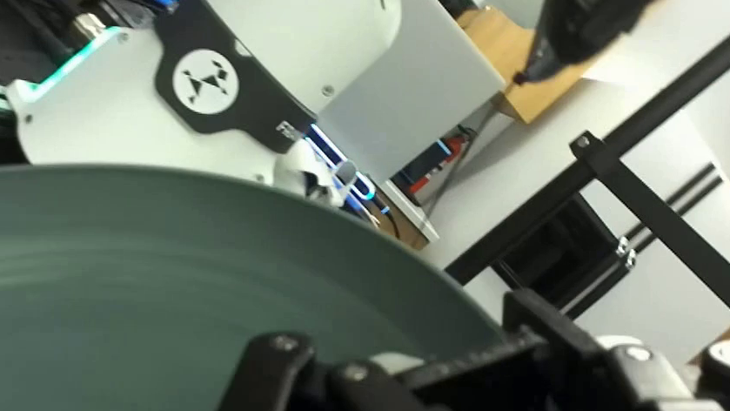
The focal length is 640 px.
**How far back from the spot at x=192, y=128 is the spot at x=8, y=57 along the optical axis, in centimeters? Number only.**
16.1

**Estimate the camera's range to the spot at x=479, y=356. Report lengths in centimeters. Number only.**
12.3

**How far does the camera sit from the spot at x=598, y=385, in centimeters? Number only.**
11.4

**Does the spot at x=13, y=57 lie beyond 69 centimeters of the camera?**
No.

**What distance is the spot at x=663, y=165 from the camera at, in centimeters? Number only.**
181.6

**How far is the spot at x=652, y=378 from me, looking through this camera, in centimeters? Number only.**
10.8

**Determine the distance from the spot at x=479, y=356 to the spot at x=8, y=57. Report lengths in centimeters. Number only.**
53.3

